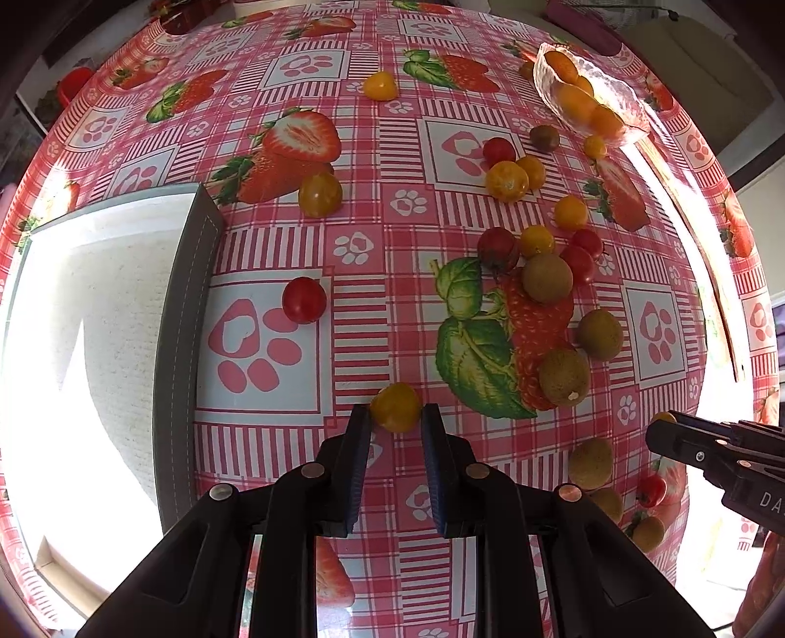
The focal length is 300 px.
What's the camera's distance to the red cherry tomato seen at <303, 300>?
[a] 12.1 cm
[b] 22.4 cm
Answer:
a
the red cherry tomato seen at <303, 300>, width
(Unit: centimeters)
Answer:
1.9 cm
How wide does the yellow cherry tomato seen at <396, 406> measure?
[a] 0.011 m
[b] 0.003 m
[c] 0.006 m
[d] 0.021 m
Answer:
d
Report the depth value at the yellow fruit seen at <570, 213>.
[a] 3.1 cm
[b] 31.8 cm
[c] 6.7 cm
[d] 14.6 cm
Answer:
d
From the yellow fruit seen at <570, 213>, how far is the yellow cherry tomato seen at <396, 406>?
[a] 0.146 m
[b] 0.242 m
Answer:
a
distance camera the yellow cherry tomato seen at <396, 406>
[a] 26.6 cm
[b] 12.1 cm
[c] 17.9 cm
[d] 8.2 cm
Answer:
b
